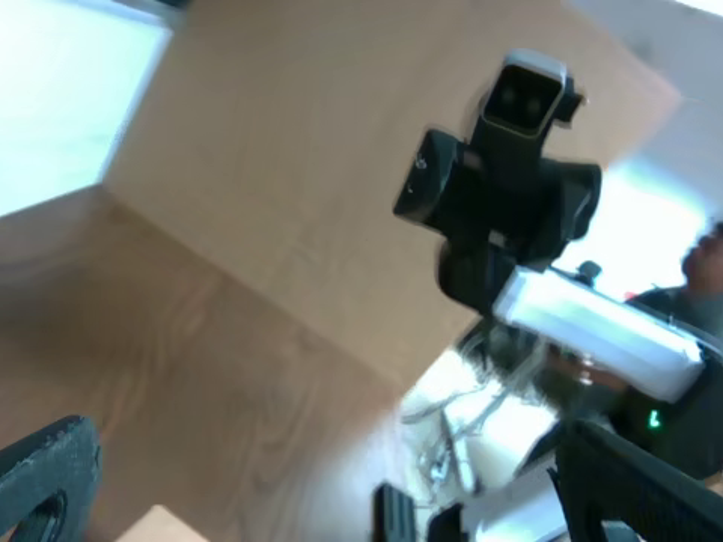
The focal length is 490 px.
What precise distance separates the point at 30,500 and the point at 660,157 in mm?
2783

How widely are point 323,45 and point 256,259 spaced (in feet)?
1.465

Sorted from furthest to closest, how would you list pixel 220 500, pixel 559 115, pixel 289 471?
pixel 289 471, pixel 220 500, pixel 559 115

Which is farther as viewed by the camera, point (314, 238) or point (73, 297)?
point (314, 238)

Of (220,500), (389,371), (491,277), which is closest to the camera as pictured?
(491,277)

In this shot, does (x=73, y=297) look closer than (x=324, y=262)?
Yes

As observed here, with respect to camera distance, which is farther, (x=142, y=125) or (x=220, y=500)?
(x=142, y=125)

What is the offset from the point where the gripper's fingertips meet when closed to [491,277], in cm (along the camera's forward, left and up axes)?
(32.5, -11.7, 2.8)

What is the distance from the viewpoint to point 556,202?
0.340m

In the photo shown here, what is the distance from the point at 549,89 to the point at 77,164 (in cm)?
87.2

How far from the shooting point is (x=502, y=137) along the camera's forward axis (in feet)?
1.118

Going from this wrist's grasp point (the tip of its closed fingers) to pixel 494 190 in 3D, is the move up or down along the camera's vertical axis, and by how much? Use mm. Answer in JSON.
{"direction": "up", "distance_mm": 91}

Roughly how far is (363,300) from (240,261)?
0.282 meters

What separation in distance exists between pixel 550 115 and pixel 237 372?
645 mm

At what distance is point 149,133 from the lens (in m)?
0.957

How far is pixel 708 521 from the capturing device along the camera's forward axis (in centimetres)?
6.4

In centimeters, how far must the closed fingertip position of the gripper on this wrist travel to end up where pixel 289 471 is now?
66.6

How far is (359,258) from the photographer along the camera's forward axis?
1.039m

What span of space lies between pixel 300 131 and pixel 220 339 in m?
0.424

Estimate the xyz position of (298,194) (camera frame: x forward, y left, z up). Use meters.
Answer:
(0.993, 0.129, 0.155)

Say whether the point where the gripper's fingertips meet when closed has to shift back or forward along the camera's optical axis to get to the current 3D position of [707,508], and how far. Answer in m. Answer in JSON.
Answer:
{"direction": "back", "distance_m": 0.028}

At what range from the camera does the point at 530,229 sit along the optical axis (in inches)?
14.19

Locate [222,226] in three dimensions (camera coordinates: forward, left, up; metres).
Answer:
(1.023, 0.298, 0.095)

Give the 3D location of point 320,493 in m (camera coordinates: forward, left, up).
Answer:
(0.702, 0.061, -0.321)

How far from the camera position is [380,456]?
86.8cm

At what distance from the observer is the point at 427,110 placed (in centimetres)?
92.6

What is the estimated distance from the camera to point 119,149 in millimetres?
972
